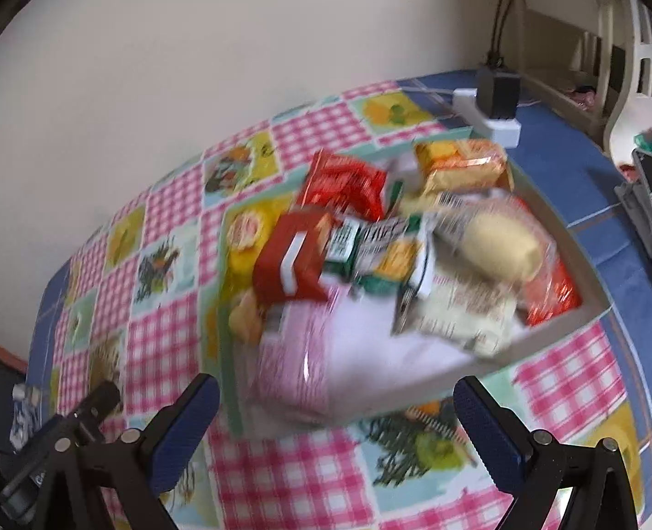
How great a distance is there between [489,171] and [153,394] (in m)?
0.383

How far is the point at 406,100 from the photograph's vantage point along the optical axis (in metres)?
0.378

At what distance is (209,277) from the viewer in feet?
0.949

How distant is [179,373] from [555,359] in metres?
0.328

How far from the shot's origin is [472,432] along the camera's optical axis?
78 mm

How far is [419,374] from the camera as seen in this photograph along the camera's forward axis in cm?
17.5

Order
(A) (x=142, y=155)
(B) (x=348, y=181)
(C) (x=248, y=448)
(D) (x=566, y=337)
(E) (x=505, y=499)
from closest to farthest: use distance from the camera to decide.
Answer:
1. (E) (x=505, y=499)
2. (D) (x=566, y=337)
3. (C) (x=248, y=448)
4. (B) (x=348, y=181)
5. (A) (x=142, y=155)

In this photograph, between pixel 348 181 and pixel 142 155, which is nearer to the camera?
pixel 348 181

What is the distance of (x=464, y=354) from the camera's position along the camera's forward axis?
0.564 feet

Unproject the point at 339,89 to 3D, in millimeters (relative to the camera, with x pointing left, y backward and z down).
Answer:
(-21, -424, -308)

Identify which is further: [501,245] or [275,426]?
[275,426]

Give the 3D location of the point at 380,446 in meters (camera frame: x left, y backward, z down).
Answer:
(-0.036, -0.158, 0.120)

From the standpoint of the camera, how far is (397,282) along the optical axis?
181 mm

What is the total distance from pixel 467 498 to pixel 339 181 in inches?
10.36

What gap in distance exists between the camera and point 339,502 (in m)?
0.141

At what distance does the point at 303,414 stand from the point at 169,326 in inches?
7.60

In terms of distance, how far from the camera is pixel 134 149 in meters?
0.400

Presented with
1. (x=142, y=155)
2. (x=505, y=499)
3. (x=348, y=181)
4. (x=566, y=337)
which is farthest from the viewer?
(x=142, y=155)

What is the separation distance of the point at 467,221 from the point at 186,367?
0.270 m

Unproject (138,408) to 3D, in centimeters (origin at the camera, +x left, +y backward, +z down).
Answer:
(20.7, -22.7, 14.9)

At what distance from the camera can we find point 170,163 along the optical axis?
0.444 meters

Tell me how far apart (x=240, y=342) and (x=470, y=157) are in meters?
0.251

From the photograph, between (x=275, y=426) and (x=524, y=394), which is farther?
(x=275, y=426)
